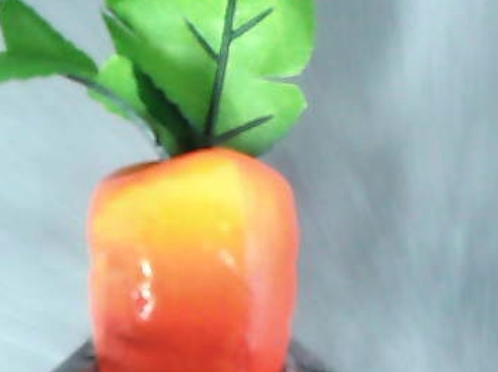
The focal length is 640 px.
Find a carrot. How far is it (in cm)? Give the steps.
Location: (190, 231)
Edges: (99, 362), (284, 357)
Span in the image = √((284 - 99)² + (362 - 357)²) = 185 px
Real span ≈ 3.2 cm
Distance from the camera = focal length · real span / span in the image = 640 · 3.2 / 185 = 11.1 cm
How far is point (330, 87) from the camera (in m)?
0.183
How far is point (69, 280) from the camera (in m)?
0.194
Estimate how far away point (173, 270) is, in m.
0.102
